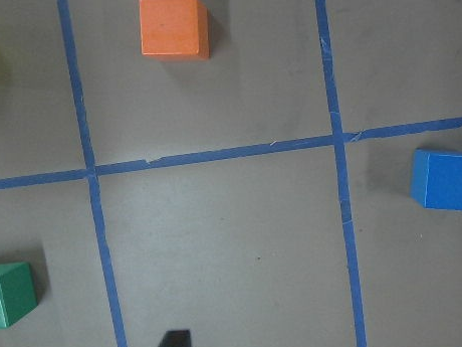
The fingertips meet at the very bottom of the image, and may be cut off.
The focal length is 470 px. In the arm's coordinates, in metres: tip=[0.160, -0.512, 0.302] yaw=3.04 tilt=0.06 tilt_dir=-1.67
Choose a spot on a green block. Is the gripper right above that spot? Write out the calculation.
Green block: pixel (3, 287)
Spot straight below the gripper: (309, 210)
Offset right in the image: about -0.283 m
Offset up in the image: about -0.057 m
Image right, in the arm's axes = (cos(yaw), sin(yaw)) = (cos(3.04), sin(3.04)) = (-0.995, 0.101)
Image up, in the arm's axes = (-sin(yaw), cos(yaw)) = (-0.101, -0.995)
Move = offset right * image right + offset up * image up = -0.283 * (-0.995, 0.101) + (-0.057) * (-0.101, -0.995) = (0.287, 0.028) m
New position = tip + move = (0.160, -0.512) + (0.287, 0.028) = (0.447, -0.484) m
Length of the move = sqrt(0.287^2 + 0.028^2) = 0.288 m
Lined up (within 0.02 m)? 0.288 >= 0.02, so no
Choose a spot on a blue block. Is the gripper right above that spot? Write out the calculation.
Blue block: pixel (447, 178)
Spot straight below the gripper: (309, 210)
Offset right in the image: about 0.119 m
Offset up in the image: about 0.033 m
Image right, in the arm's axes = (cos(yaw), sin(yaw)) = (cos(3.04), sin(3.04)) = (-0.995, 0.101)
Image up, in the arm's axes = (-sin(yaw), cos(yaw)) = (-0.101, -0.995)
Move = offset right * image right + offset up * image up = 0.119 * (-0.995, 0.101) + 0.033 * (-0.101, -0.995) = (-0.122, -0.021) m
New position = tip + move = (0.160, -0.512) + (-0.122, -0.021) = (0.038, -0.533) m
Length of the move = sqrt((-0.122)^2 + (-0.021)^2) = 0.124 m
Lined up (within 0.02 m)? 0.124 >= 0.02, so no
